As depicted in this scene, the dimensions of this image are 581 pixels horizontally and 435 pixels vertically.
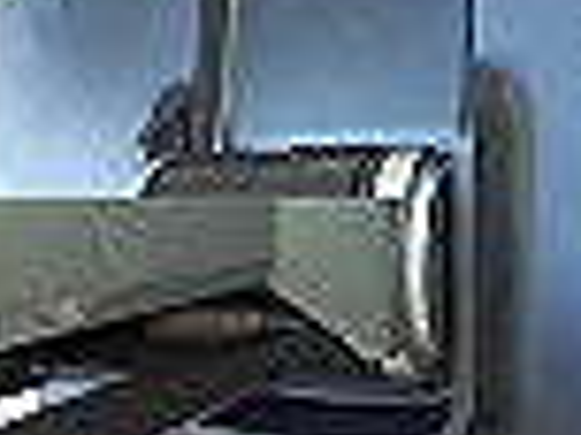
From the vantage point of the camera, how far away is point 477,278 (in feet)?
1.242

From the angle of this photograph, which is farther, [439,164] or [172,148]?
[172,148]

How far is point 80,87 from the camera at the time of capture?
1.771ft

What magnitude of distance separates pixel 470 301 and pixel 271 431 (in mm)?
152

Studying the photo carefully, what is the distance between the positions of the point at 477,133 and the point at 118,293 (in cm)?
26.2

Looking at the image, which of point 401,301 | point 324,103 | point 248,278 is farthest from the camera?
point 324,103

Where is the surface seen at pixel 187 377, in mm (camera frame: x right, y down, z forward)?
(-31, 50, 223)

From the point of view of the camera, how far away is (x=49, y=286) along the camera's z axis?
0.541ft

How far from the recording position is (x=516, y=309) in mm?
369

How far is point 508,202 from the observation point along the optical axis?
37.7 centimetres

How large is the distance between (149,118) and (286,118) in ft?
0.323

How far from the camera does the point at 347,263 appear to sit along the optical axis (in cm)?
28.7

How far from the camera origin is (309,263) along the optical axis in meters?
0.267

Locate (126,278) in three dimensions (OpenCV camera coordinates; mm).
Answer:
(-40, 16, 185)

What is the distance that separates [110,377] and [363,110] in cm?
27.7

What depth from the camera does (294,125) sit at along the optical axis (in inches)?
18.94

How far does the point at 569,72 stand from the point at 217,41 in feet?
0.819

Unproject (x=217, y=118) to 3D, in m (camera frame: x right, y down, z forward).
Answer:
(-0.048, -0.069, 0.502)

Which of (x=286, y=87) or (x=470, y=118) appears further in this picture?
(x=286, y=87)

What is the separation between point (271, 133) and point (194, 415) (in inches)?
11.56

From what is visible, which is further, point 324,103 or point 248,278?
point 324,103

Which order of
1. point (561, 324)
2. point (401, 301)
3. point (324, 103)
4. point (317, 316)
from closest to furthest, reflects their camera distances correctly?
point (317, 316) < point (401, 301) < point (561, 324) < point (324, 103)

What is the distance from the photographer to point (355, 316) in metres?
0.292
